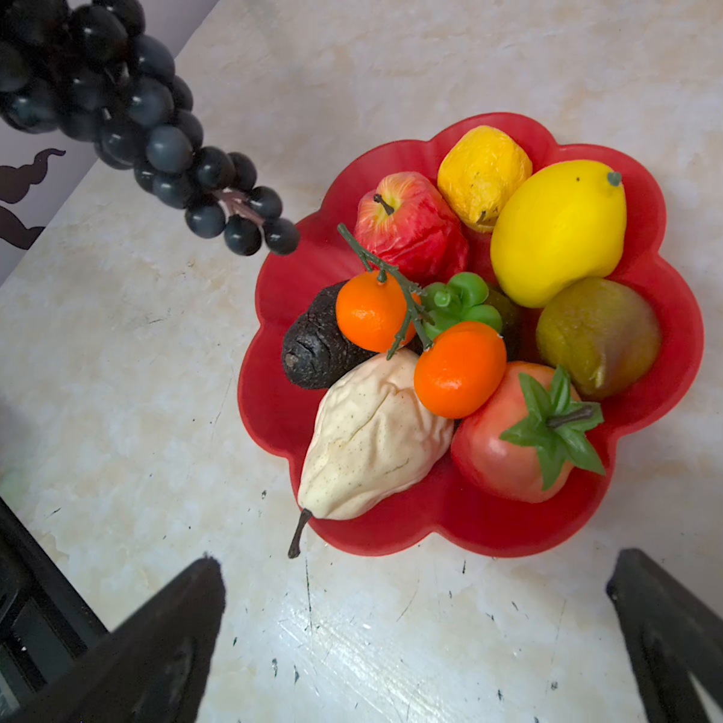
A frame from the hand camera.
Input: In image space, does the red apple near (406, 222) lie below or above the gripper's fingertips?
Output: Above.
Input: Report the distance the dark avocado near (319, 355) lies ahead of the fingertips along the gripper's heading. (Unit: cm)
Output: 13.2 centimeters.
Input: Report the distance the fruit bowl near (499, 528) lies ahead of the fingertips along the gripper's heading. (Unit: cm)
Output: 6.5 centimeters.
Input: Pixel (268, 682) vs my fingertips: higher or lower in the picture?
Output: Lower.
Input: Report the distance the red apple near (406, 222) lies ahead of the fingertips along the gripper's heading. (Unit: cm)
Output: 17.6 centimeters.
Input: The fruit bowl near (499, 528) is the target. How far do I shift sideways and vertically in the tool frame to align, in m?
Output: 0.035 meters to the right, then 0.058 meters down.
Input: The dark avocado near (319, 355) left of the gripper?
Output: Yes.
